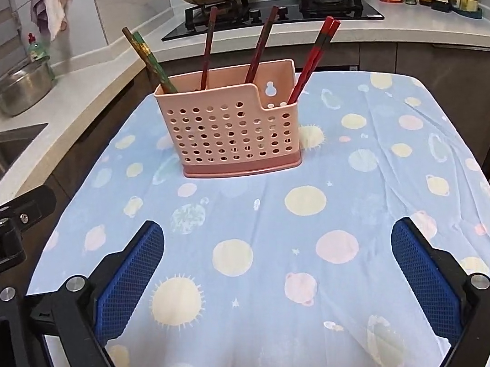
The pink perforated utensil holder is roughly 18 centimetres across.
Between the blue planet-print cloth and the dark red chopstick at (214,9), the one lying at greater depth is the dark red chopstick.
Going straight from the dark red chopstick at (214,9) to the blue planet-print cloth at (277,314) covers 38 centimetres.
The pink perforated utensil holder is at a depth of 37 centimetres.
